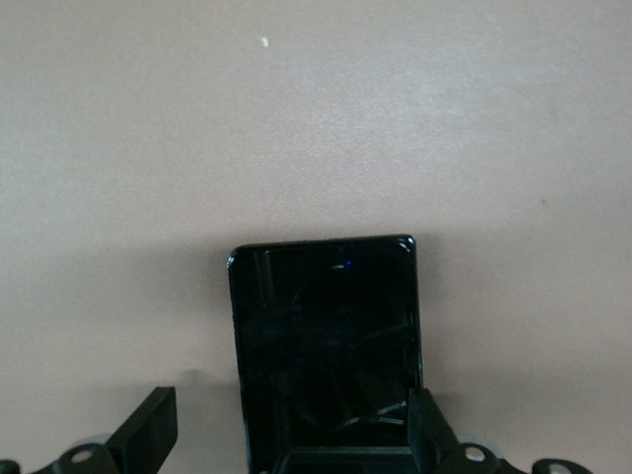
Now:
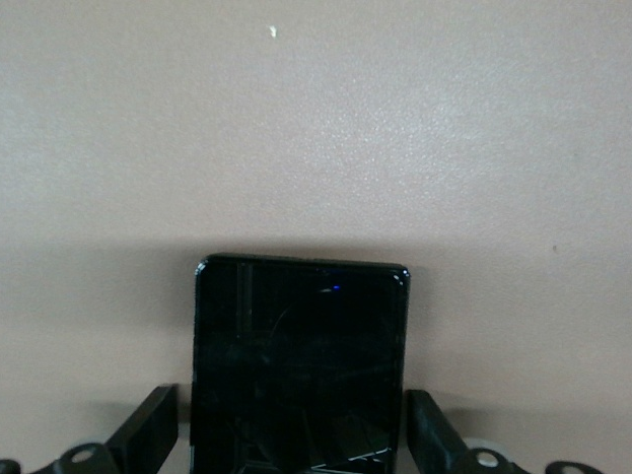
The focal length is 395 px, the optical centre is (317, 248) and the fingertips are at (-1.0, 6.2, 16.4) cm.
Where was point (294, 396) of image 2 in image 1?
[326, 361]
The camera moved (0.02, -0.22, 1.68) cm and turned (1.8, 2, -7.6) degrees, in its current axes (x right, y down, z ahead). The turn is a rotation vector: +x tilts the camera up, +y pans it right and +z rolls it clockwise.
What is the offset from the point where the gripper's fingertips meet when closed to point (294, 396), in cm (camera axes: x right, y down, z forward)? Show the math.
In image 1: (326, 361)
Lens distortion: small
Without the rotation = (326, 361) rotated by (-1.8, -2, 7.6) degrees = (296, 374)
Disparity in y = 374 - 396 = -22 px
Pixels from centre = 374 - 248 = 126 px
Depth = (focal length * move down - pixels from centre * move ahead) / disparity = (395 * (-0.22) - 126 * 1.68) / (-22) = (-86.9 - 211.68) / (-22) = -298.58 / (-22) = 13.6 cm
Right of the camera = (x - centre x) * depth / focal length = (294 - 317) * 13.6 / 395 = -0.8 cm
Down from the camera = (y - centre y) * depth / focal length = (396 - 248) * 13.6 / 395 = 5.1 cm
From the fingertips = (right, down, depth) - fingertips = (-0.8, 5.1, 13.6) - (-1.0, 6.2, 16.4) = (0.2, -1.1, -2.8) cm
Between the fingers? maybe
